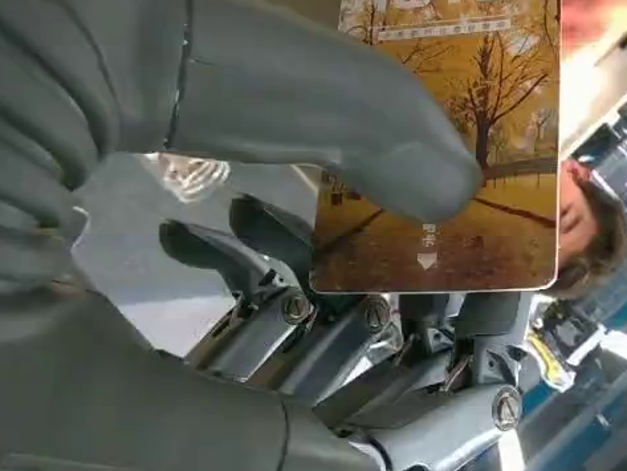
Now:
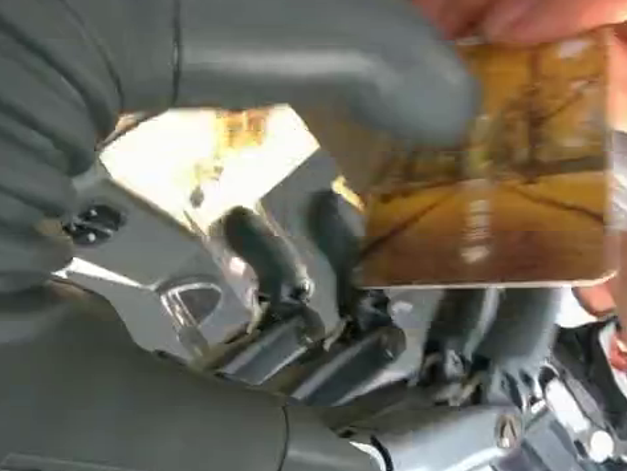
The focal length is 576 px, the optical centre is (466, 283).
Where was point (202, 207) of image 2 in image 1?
hidden
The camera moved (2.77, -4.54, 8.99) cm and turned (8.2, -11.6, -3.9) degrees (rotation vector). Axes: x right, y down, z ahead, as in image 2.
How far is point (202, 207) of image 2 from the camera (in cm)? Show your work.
Same point in image 1: hidden, so can't triangulate
Depth by eye ~ 52.6 cm
